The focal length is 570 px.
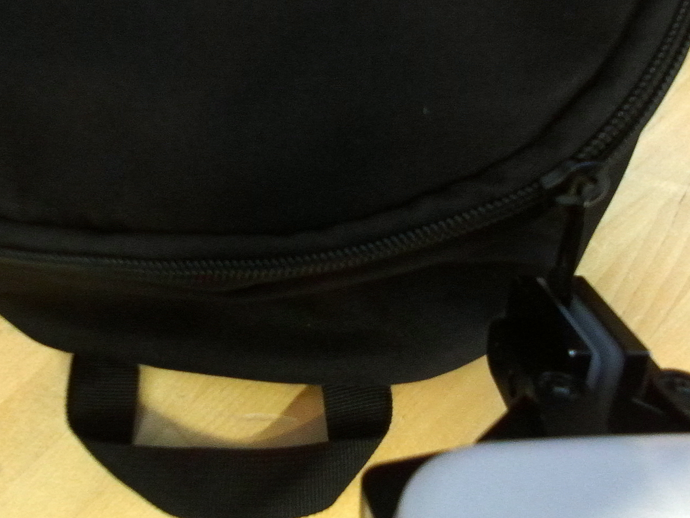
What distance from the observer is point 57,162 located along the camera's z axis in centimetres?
13.4

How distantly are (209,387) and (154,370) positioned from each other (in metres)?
0.02

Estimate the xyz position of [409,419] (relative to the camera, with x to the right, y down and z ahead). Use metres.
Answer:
(0.025, 0.062, 0.219)

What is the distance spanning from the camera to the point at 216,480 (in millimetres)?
202

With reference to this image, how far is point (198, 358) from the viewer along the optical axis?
0.667 ft

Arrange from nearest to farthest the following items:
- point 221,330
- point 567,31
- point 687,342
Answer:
point 567,31 → point 221,330 → point 687,342

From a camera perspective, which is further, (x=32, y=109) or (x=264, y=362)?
(x=264, y=362)

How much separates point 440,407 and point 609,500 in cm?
15.0

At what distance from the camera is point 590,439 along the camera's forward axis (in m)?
0.08

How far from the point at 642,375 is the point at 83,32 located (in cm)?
14.4

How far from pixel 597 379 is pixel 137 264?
0.356ft

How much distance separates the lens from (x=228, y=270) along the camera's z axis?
0.14 meters

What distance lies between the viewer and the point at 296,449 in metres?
0.21

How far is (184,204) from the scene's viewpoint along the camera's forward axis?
0.442ft

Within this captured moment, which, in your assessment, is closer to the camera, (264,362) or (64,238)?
(64,238)

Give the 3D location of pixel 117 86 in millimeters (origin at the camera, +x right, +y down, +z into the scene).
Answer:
(-52, -39, 130)

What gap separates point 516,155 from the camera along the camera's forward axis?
0.13m

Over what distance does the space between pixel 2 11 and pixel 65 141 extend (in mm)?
32

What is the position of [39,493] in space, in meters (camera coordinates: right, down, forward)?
(-0.116, 0.089, 0.210)

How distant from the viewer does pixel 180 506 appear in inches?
7.87

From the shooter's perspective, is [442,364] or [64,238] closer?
[64,238]

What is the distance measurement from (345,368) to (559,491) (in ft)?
0.43

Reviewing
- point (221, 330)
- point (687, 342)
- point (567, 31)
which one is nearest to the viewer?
point (567, 31)
